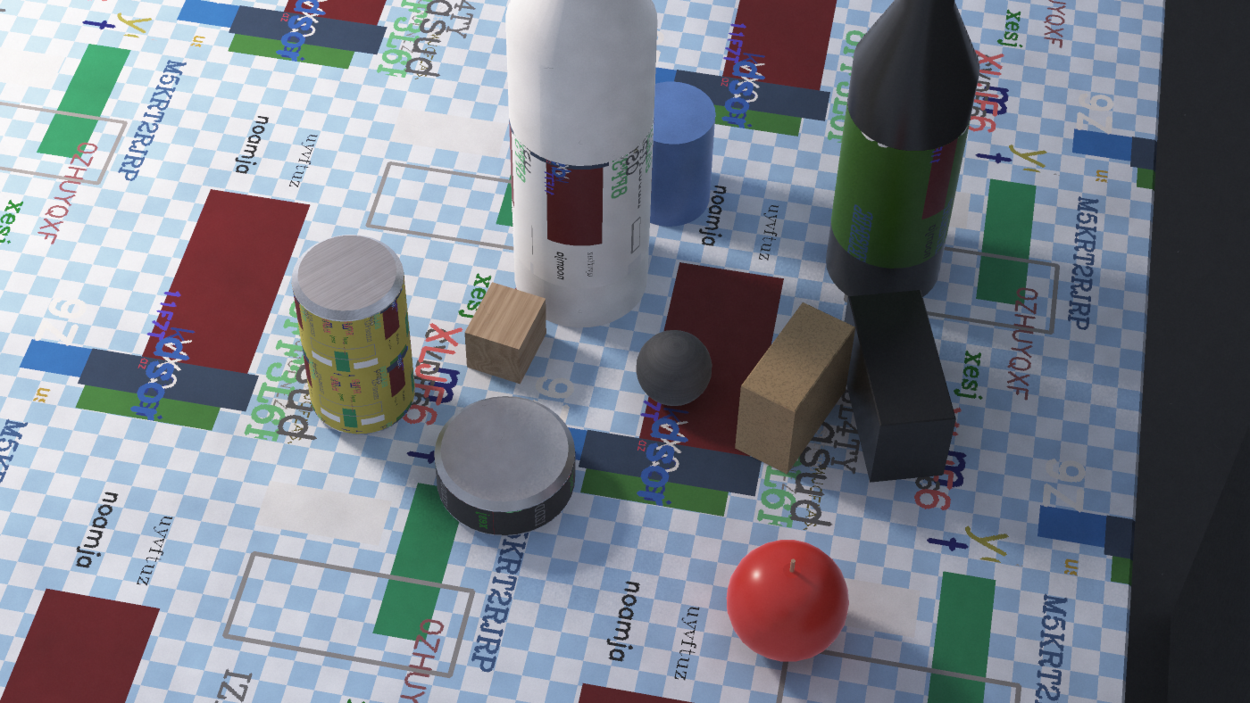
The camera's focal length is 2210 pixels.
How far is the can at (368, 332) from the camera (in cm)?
133.0
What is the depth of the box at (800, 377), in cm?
135.6
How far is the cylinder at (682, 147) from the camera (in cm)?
151.5
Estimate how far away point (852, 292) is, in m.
1.451
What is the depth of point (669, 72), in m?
1.580
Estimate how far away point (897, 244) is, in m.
1.401
